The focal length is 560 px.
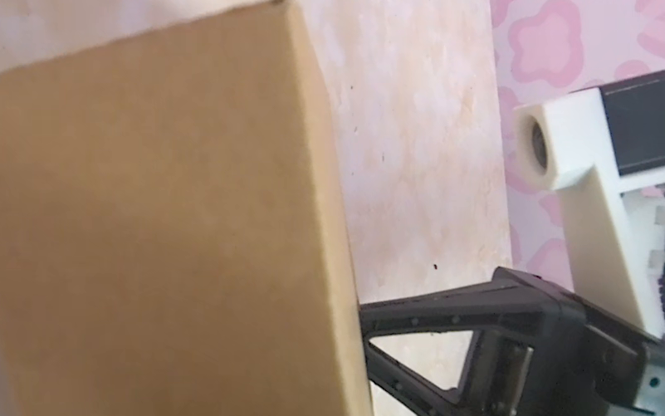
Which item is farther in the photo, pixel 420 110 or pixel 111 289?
pixel 420 110

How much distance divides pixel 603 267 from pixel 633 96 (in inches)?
2.25

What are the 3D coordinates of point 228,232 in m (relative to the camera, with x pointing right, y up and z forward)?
(-0.014, -0.003, 0.069)

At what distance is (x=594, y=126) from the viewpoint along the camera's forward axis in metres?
0.211

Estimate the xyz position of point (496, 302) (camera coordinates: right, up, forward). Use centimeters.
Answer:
(5.9, -3.4, 21.8)

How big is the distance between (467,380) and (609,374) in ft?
0.179

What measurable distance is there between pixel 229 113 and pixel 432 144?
1.323ft

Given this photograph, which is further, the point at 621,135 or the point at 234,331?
the point at 621,135

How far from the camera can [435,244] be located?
0.450m

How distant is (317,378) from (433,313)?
0.155m

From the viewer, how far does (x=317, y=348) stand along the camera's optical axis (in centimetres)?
7.2

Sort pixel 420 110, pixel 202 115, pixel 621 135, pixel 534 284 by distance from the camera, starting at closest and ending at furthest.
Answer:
pixel 202 115 < pixel 621 135 < pixel 534 284 < pixel 420 110

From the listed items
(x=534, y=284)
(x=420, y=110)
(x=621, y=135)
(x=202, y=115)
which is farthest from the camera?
(x=420, y=110)

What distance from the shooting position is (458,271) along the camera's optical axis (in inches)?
19.52

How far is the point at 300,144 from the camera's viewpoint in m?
0.068

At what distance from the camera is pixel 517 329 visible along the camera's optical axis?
0.702ft

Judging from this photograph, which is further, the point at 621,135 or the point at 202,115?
the point at 621,135

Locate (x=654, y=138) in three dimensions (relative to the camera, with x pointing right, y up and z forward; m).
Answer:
(0.108, 0.022, 0.212)

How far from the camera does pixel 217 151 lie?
0.067 meters

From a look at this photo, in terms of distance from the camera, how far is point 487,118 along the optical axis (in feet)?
2.004

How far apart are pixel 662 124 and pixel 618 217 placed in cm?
3.3

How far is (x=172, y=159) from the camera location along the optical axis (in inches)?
2.65
